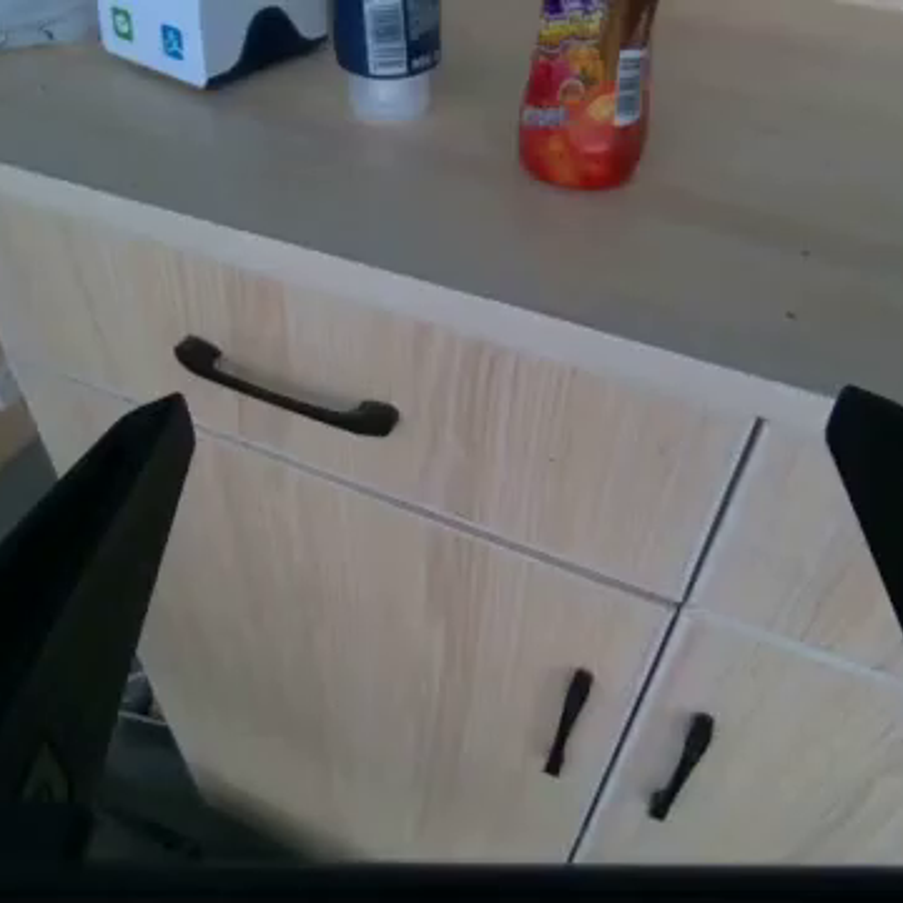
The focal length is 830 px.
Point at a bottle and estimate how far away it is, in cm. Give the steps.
Pixel: (580, 94)
Edges: (526, 90), (652, 97)
Size in the image = sqrt((652 - 526)**2 + (97 - 90)**2) = 126 px
Actual size ~ 6.0 cm
Depth = focal length * actual size / size in the image = 830 * 6.0 / 126 = 39.5 cm
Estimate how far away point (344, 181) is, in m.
0.422
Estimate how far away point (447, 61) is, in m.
0.535
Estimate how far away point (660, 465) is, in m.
0.383
